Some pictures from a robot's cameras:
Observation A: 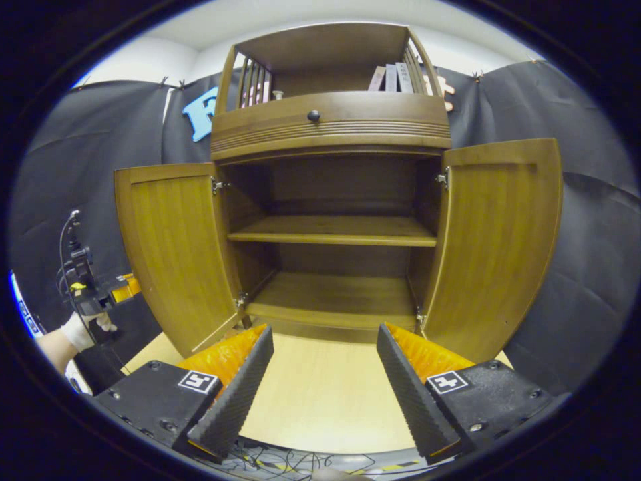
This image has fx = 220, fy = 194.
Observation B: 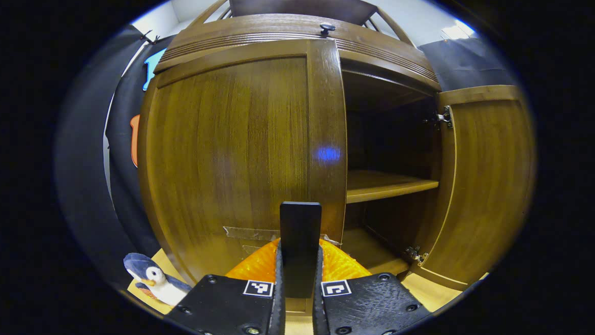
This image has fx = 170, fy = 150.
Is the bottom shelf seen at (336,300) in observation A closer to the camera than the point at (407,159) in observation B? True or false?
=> False.
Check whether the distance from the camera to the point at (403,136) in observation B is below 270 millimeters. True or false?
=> False.
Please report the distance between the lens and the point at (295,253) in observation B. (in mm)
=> 116 millimeters.
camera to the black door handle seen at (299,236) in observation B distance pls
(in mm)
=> 116 millimeters.
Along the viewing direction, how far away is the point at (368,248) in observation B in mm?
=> 420 millimeters.
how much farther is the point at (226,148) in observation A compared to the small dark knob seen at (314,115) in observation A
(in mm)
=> 67 millimeters.
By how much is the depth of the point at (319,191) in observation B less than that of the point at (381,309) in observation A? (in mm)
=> 470 millimeters.
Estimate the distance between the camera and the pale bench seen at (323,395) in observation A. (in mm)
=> 388 millimeters.
